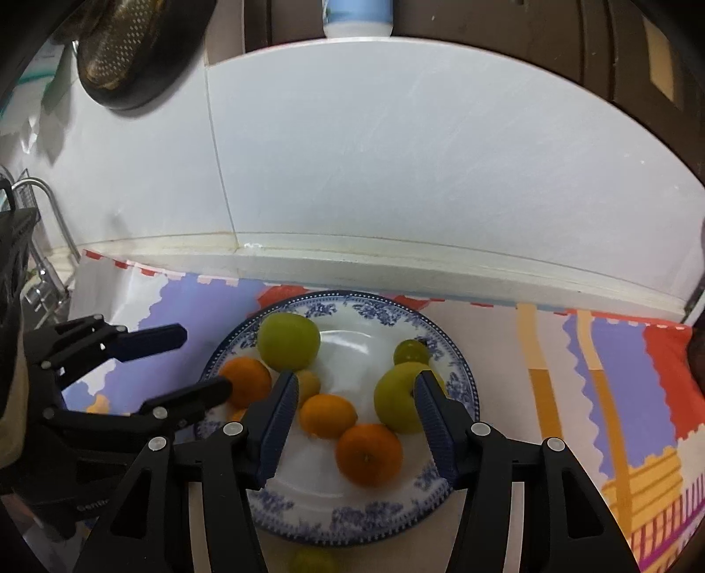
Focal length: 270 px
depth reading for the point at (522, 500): 12.8cm.
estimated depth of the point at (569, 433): 15.9cm.
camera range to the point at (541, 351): 22.3cm.
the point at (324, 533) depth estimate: 11.8cm.
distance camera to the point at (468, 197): 20.8cm.
